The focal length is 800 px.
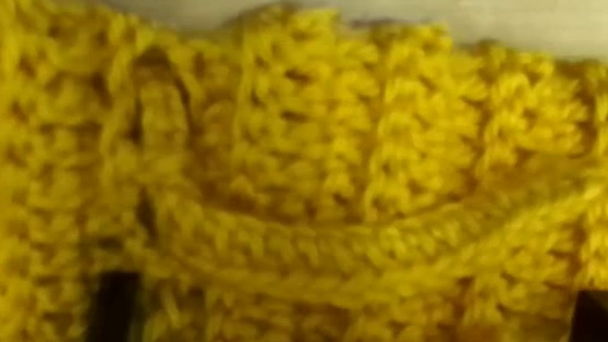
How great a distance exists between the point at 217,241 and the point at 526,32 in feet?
0.30

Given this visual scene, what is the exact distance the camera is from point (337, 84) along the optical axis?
0.518ft

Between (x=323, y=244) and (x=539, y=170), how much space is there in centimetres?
4.8

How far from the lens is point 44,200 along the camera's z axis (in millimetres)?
146

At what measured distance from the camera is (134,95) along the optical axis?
151 mm

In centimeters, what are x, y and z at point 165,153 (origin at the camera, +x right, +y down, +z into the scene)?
(-2.7, -0.3, 15.2)

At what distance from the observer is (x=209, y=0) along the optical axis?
0.568 ft

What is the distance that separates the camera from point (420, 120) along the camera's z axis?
0.531 ft

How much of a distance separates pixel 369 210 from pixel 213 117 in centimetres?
3.6

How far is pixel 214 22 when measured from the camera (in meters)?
0.17

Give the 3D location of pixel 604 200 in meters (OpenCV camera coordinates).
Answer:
(0.060, 0.006, 0.169)

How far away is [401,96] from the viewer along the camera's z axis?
159 mm

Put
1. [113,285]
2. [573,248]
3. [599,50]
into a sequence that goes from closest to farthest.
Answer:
[113,285] → [573,248] → [599,50]

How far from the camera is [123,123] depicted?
0.489 feet

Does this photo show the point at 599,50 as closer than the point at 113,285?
No

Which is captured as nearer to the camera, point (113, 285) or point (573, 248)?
point (113, 285)

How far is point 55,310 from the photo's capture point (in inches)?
5.84

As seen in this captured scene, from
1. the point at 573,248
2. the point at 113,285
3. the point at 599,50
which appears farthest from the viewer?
the point at 599,50

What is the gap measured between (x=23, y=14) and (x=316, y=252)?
70 mm

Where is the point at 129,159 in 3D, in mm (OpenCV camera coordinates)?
(-33, -2, 149)

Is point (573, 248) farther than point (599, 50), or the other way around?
point (599, 50)

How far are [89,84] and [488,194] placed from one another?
81mm
